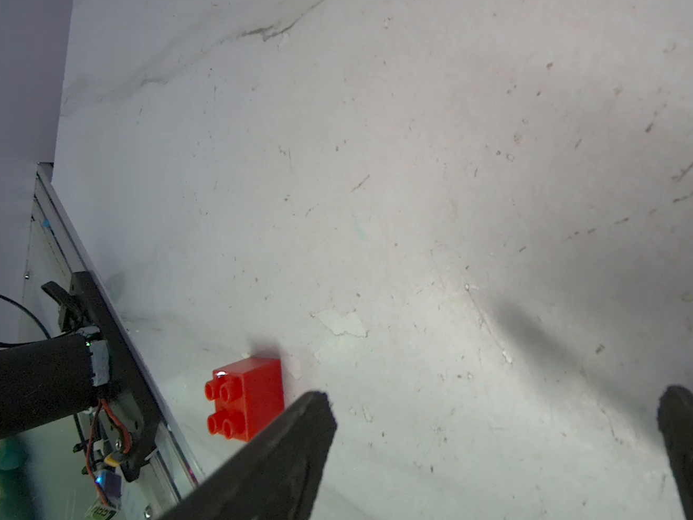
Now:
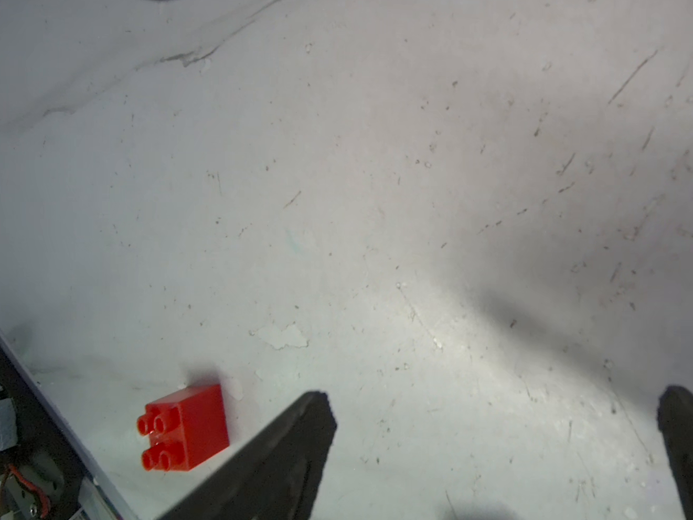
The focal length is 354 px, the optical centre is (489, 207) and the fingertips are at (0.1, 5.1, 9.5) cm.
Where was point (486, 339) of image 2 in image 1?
[565, 362]
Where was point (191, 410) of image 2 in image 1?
[253, 383]
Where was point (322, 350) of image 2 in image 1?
[381, 343]
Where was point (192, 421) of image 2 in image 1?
[253, 394]
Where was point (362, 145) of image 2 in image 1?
[437, 130]
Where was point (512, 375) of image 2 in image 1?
[594, 408]
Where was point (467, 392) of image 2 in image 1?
[537, 417]
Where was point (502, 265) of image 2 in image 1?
[592, 280]
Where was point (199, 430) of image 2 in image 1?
[259, 404]
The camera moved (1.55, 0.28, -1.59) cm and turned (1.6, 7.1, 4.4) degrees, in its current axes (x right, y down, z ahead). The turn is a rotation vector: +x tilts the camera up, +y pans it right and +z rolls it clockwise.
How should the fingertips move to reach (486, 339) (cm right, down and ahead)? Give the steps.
In image 1: (565, 362)
Lens distortion: small
With the camera's turn undone = (565, 362) rotated by (-1.6, -7.1, -4.4) degrees = (533, 366)
Parallax in x = 533 - 486 = 47 px
Pixels from centre = 533 - 489 = 44 px
Depth = (focal length * move right - pixels from centre * move ahead) / parallax = (354 * 1.55 - 44 * (-1.59)) / 47 = (548.7 - (-69.96)) / 47 = 618.66 / 47 = 13.2 cm
Right of the camera: about -0.1 cm
Down from the camera: about 4.6 cm
From the fingertips = (right, down, depth) - fingertips = (-0.1, 4.6, 13.2) - (0.1, 5.1, 9.5) = (-0.2, -0.5, 3.7) cm
If I closed now, would that point be between the fingertips? no
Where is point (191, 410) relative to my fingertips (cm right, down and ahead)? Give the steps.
In image 1: (253, 383)
Lens distortion: small
With the camera's turn undone = (253, 383) rotated by (-1.6, -7.1, -4.4) degrees = (196, 435)
Parallax in y = 435 - 410 = 25 px
Pixels from centre = 435 - 207 = 228 px
Depth = (focal length * move down - pixels from centre * move ahead) / parallax = (354 * 0.28 - 228 * (-1.59)) / 25 = (99.12 - (-362.52)) / 25 = 461.64 / 25 = 18.5 cm
Right of the camera: about -15.6 cm
Down from the camera: about 9.9 cm
From the fingertips = (right, down, depth) - fingertips = (-15.6, 9.9, 18.5) - (0.1, 5.1, 9.5) = (-15.7, 4.8, 9.0) cm
If I closed now, would that point be between the fingertips? no
